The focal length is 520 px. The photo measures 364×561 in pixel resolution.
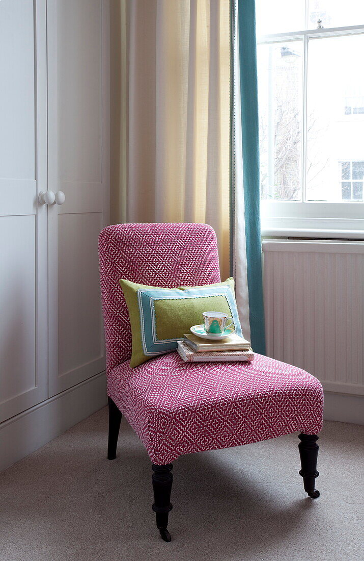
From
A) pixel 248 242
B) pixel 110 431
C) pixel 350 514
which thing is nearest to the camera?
pixel 350 514

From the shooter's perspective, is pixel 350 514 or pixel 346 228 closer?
pixel 350 514

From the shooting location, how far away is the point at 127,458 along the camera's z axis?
6.48 ft

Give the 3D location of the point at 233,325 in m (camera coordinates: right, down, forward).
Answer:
(0.19, 0.16, 1.87)

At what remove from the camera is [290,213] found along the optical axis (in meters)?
2.42

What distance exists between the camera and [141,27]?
7.84 feet

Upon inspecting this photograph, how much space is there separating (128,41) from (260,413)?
1833 millimetres

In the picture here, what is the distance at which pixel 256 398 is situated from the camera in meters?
1.50

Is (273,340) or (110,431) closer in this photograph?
(110,431)

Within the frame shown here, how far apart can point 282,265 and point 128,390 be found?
0.99m

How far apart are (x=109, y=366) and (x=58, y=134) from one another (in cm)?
95

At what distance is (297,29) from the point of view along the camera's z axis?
2336 millimetres

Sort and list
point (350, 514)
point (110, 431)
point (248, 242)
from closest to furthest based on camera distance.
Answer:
point (350, 514), point (110, 431), point (248, 242)

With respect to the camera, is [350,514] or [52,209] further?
[52,209]

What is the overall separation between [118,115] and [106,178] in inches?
12.7

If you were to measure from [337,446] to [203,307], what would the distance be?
0.82 m

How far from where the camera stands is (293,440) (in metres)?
2.13

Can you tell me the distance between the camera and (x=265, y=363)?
173cm

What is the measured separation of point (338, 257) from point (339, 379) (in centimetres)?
53

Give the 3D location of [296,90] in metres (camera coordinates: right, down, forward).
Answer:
(0.52, -0.87, 2.37)

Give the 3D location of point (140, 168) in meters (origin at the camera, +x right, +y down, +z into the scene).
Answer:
(-0.20, -0.53, 2.45)

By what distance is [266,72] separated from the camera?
94.5 inches

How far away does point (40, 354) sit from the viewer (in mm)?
2061
